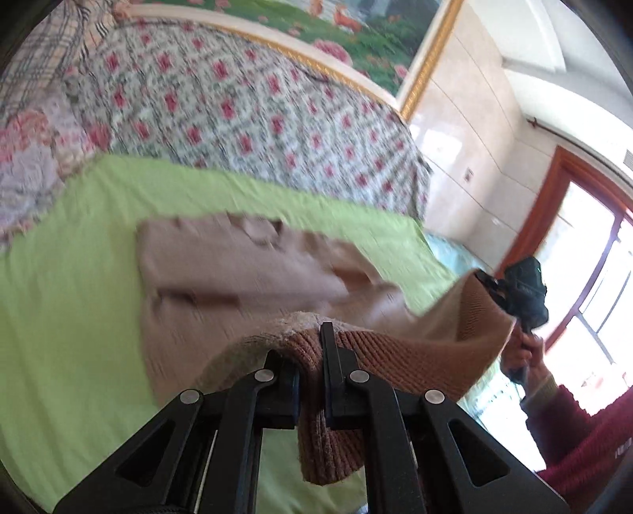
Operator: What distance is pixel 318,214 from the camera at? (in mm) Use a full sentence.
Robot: The range from the camera to pixel 318,214 is 718 mm.
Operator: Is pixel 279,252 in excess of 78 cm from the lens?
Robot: No
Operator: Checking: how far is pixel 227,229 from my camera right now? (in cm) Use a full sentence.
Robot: Pixel 227,229 sits 46.3 cm from the camera.
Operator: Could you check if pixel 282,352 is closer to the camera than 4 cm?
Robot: No
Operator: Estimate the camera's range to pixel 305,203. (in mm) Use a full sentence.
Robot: The depth of pixel 305,203 is 712 mm.
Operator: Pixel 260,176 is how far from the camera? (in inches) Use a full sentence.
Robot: Seen from the camera, pixel 260,176 lies at a depth of 26.3 in.
